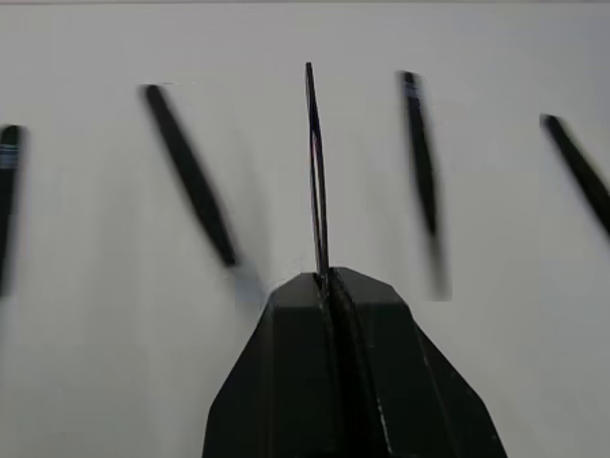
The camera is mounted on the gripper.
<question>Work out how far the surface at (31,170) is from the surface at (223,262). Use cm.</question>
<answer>7.2 centimetres.</answer>
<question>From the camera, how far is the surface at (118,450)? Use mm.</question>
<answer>110 millimetres.</answer>
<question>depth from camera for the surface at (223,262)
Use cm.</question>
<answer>15.0 centimetres.</answer>
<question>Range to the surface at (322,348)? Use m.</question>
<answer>0.071 metres.</answer>
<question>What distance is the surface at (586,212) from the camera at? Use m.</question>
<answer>0.184 metres.</answer>
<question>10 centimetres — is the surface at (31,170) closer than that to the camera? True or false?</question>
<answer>False.</answer>
